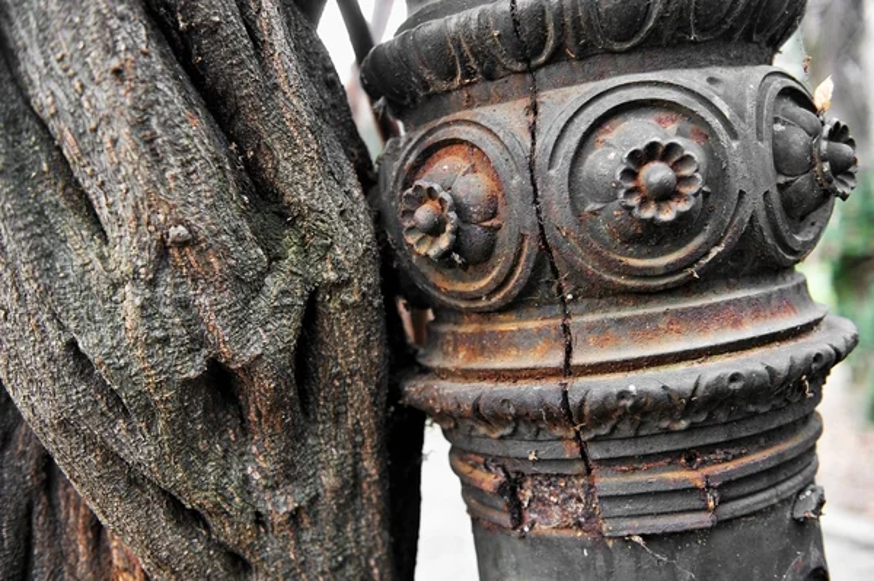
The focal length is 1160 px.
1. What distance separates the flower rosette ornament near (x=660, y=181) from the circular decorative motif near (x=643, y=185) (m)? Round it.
0.01 m
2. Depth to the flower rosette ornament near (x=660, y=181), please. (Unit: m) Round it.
0.56 m
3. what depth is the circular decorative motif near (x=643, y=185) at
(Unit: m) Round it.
0.57 m
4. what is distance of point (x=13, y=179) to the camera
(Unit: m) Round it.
0.56 m
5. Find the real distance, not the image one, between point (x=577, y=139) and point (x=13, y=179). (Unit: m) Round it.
0.28 m
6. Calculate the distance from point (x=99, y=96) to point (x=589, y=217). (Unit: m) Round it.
0.25 m
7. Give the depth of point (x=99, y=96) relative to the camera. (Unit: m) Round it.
0.54 m
